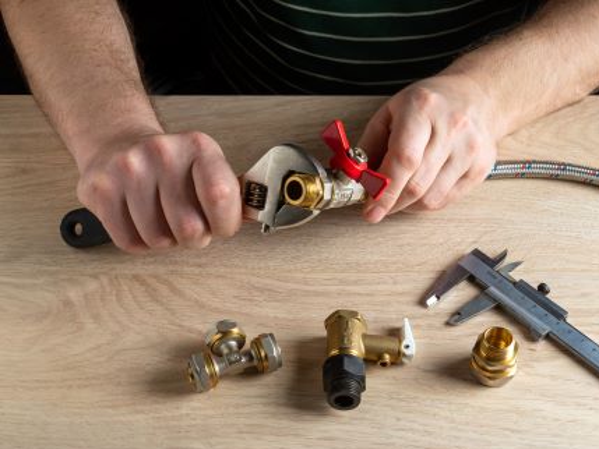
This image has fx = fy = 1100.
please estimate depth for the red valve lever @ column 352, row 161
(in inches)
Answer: 26.7 inches, roughly.
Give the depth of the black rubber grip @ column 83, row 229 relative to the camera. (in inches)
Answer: Maybe 29.1 inches.
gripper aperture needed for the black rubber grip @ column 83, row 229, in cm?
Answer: I'd estimate 2.6 centimetres.
